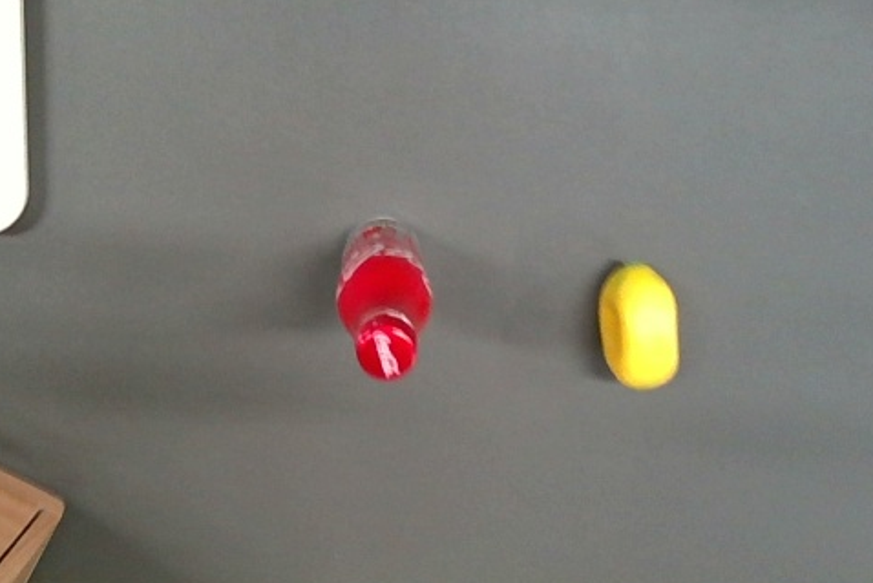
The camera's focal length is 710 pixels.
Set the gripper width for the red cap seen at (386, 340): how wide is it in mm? Approximately 26 millimetres.
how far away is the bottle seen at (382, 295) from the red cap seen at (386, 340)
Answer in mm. Approximately 36 millimetres.
